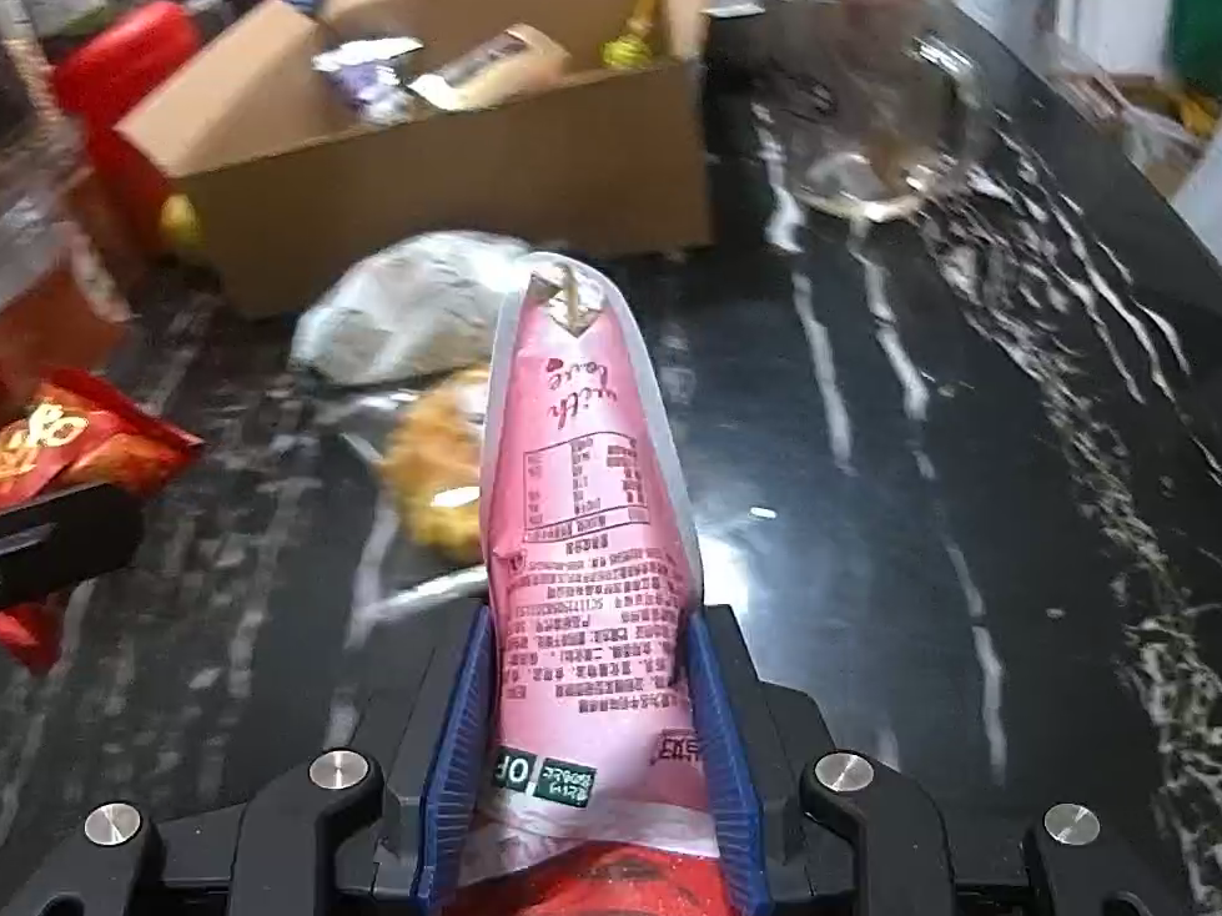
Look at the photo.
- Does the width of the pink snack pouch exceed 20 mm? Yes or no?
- Yes
